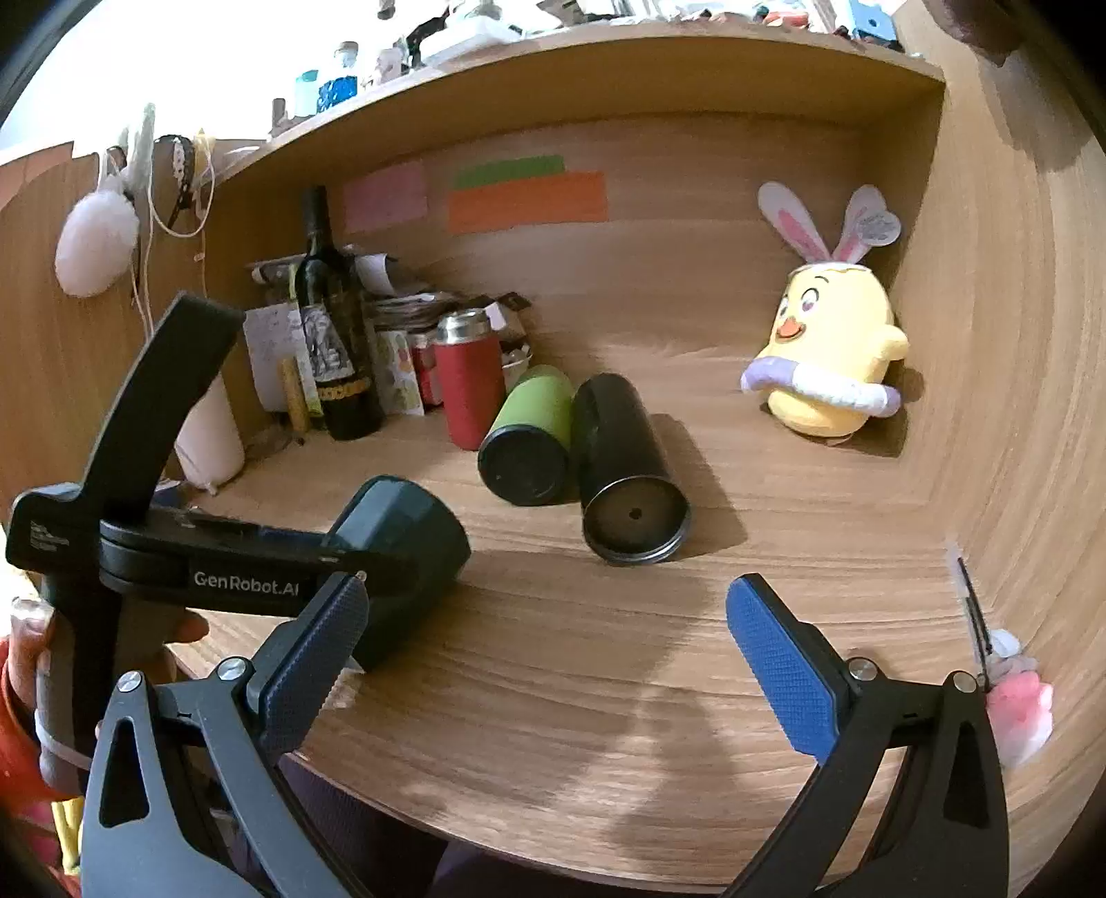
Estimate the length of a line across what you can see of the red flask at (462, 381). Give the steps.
Actual span ≈ 5.8 cm
Endpoints: (440, 384), (502, 376)
Span in pixels = sqrt((502 - 440)^2 + (384 - 376)^2) = 63 px
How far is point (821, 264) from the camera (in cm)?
31.5
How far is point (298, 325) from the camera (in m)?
0.430
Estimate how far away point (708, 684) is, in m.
0.167
